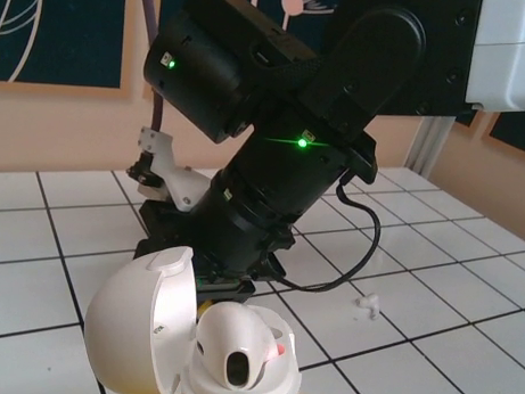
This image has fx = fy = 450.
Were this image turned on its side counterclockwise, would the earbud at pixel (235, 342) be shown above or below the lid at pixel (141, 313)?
above
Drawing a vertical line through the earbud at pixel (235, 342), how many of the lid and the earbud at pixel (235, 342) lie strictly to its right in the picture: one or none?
none
